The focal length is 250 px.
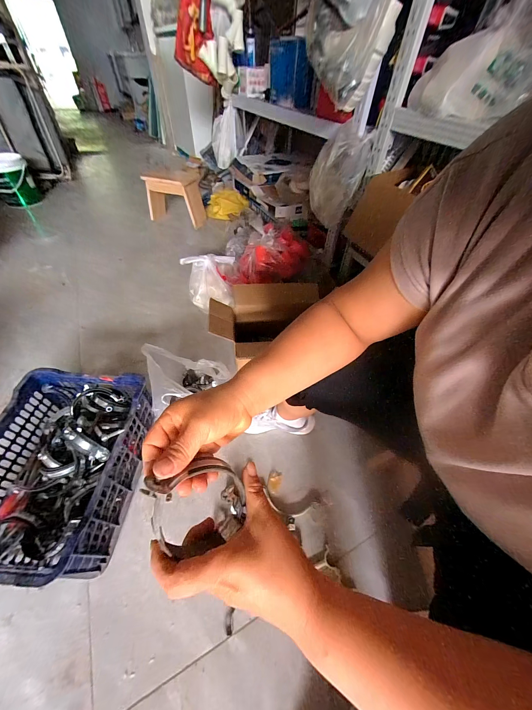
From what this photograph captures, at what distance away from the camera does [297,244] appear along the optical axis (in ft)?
3.696

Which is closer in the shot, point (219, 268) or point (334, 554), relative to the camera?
point (334, 554)

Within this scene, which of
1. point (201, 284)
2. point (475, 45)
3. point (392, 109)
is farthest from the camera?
point (201, 284)

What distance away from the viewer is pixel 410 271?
0.232m

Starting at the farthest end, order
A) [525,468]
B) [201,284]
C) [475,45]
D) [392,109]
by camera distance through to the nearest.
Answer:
[201,284] > [392,109] > [475,45] > [525,468]

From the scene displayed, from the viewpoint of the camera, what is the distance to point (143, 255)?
1.493m

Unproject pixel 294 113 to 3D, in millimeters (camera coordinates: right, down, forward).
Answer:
(137, -1143, 1187)

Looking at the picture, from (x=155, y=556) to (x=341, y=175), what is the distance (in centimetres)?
112.1

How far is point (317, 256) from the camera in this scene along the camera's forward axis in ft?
3.791

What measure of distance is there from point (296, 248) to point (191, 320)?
56.7cm

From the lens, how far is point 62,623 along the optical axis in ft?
1.694

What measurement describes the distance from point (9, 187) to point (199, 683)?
283.7 cm

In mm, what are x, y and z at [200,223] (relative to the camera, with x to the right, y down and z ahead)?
(-438, -872, 1671)

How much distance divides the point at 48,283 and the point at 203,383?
1.039 m

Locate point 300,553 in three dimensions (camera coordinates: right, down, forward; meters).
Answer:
(0.028, 0.164, 0.208)

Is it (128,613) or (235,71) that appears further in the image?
(235,71)

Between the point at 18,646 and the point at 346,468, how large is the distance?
2.631 feet

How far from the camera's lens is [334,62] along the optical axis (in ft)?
2.250

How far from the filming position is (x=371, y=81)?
77.9cm

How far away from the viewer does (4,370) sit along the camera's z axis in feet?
3.080

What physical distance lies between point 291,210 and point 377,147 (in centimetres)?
60.5

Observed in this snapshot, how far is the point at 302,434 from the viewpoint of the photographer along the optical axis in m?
0.781

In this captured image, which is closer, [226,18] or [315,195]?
[315,195]
